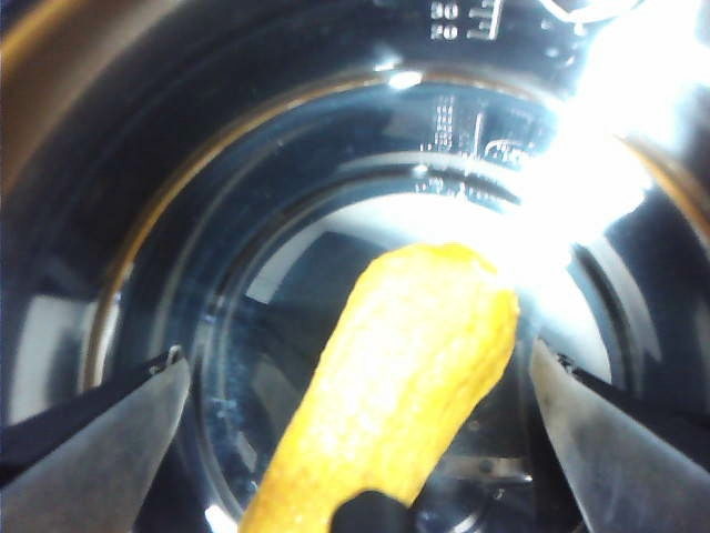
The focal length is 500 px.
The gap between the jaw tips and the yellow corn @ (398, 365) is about 35 mm.
